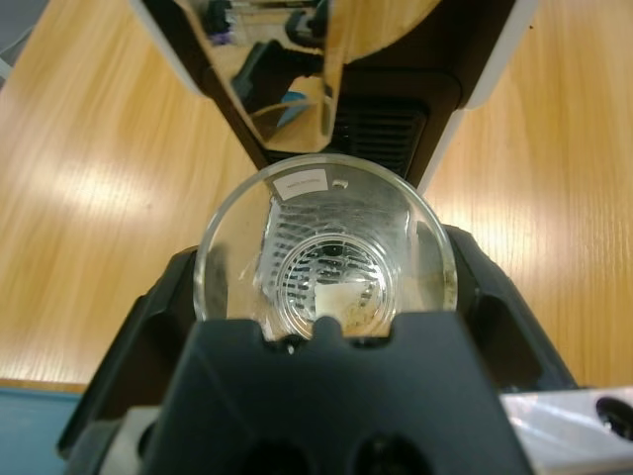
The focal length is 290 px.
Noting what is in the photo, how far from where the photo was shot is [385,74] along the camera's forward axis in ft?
0.273

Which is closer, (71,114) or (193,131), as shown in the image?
(193,131)

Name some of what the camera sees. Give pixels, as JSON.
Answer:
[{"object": "tumbler", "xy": [326, 258]}]

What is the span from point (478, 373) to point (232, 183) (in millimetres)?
216

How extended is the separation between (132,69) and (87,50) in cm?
6.5

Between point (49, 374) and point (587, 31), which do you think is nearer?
point (49, 374)

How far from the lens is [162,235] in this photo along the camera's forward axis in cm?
22.3

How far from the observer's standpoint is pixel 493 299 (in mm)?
78

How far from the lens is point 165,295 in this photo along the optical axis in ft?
0.281

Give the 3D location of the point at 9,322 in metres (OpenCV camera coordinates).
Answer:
(-0.242, 0.050, 0.218)

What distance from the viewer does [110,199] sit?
235 mm

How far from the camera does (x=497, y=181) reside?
205 millimetres

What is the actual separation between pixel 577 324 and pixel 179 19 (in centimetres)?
24.2

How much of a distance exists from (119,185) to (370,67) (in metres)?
0.238

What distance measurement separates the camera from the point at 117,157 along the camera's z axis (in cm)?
24.5

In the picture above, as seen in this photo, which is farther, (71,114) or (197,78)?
(71,114)

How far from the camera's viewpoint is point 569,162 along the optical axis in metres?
0.203

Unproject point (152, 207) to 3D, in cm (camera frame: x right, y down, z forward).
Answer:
(-13.3, -3.8, 22.9)
